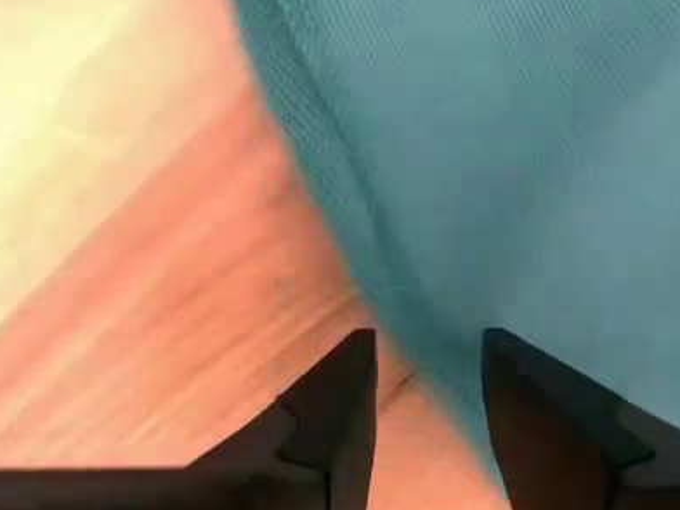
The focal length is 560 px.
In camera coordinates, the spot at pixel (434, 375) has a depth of 11 centimeters.
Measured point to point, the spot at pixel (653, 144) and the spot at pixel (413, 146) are 4 centimeters apart.
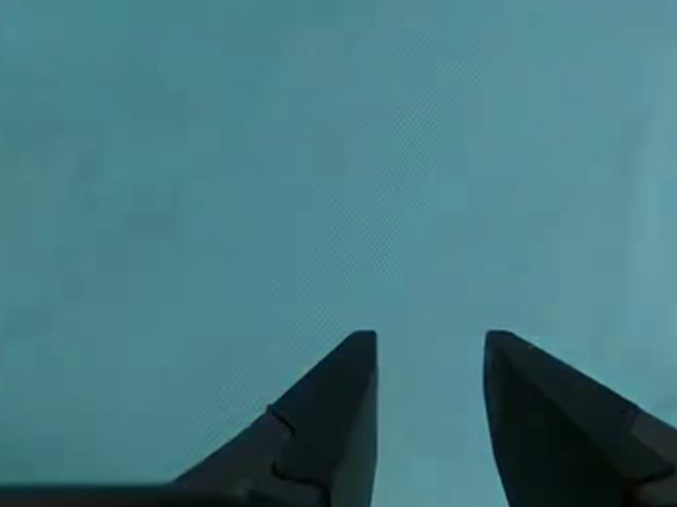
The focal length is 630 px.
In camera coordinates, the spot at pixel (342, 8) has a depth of 16 centimeters.
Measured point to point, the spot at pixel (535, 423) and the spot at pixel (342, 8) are 12 centimeters apart.
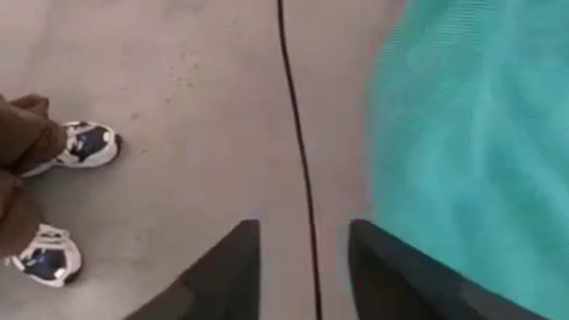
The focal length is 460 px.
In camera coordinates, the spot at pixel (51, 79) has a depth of 111 centimeters.
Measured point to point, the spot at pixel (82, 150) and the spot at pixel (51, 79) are 26 centimeters apart.
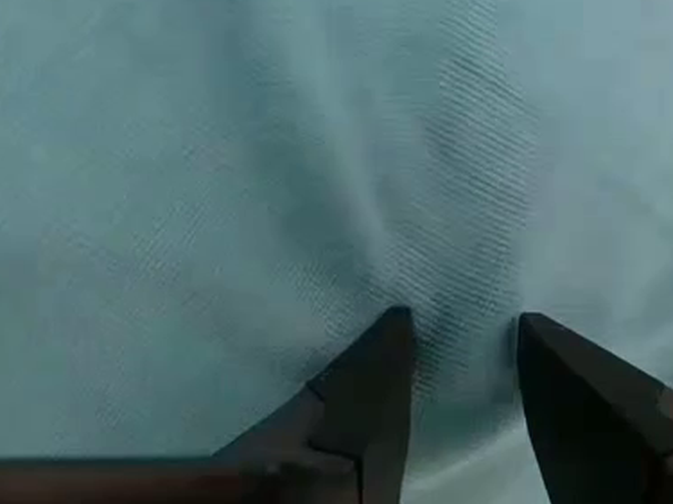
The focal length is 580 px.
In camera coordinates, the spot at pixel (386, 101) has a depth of 11 centimeters.
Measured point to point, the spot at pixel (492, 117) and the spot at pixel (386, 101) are 2 centimeters apart.
